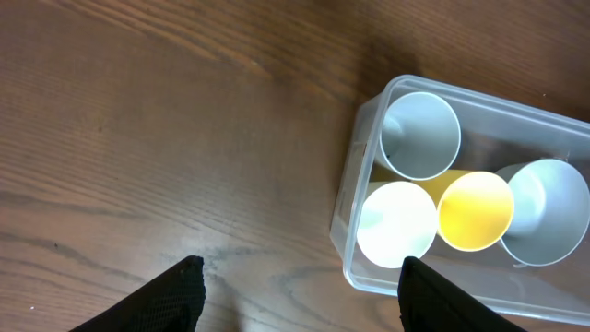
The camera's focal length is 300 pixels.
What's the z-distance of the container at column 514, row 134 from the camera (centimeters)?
33.6 centimetres.
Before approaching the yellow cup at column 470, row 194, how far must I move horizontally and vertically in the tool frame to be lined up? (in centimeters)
16.4 centimetres right; 7.7 centimetres down.
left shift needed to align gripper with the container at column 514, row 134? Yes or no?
No.
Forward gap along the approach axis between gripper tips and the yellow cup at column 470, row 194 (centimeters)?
17.4 centimetres.
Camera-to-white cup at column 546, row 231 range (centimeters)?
35.5 centimetres.
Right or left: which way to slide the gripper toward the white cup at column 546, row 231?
Right.
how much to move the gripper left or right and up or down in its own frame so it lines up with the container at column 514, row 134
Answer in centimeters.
24.4 centimetres right; 4.3 centimetres down.
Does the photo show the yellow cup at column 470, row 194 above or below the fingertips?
Above.
